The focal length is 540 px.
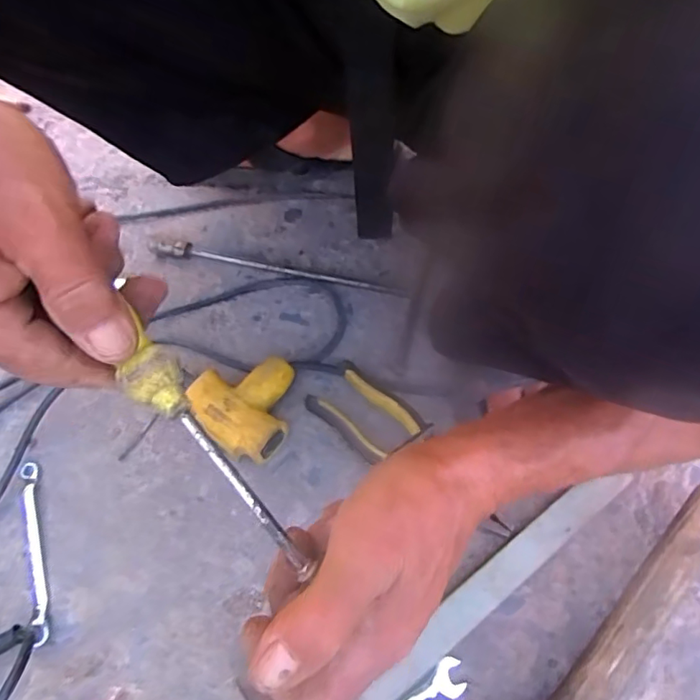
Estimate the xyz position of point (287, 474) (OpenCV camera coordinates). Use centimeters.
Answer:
(-5.0, 10.4, 46.4)

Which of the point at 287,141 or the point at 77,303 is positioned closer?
the point at 77,303

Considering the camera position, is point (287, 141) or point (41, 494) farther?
point (287, 141)

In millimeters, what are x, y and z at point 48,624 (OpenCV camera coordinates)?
(-217, 199, 424)

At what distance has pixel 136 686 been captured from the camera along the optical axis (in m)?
0.41

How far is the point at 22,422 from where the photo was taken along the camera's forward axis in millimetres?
506

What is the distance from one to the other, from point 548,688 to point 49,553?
388 millimetres

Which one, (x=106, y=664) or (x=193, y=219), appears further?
(x=193, y=219)

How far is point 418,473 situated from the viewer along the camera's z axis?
23.8 cm

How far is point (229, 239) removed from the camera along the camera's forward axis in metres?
0.58

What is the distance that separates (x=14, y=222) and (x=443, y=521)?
199 mm

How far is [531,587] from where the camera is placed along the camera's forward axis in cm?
41.4

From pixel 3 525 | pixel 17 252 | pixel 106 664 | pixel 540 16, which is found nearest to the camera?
pixel 17 252

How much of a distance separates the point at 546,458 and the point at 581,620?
0.771ft

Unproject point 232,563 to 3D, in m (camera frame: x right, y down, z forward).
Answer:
(-0.091, 0.167, 0.444)

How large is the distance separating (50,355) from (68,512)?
0.29 metres

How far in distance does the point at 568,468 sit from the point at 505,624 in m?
0.21

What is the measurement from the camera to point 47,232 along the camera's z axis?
0.663 ft

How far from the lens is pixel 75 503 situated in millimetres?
468

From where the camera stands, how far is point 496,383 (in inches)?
17.76

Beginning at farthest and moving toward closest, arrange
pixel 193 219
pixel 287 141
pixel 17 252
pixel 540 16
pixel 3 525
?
pixel 193 219 > pixel 287 141 > pixel 3 525 > pixel 540 16 > pixel 17 252

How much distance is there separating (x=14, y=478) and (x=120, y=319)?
0.33 m

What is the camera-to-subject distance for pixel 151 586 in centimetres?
44.3
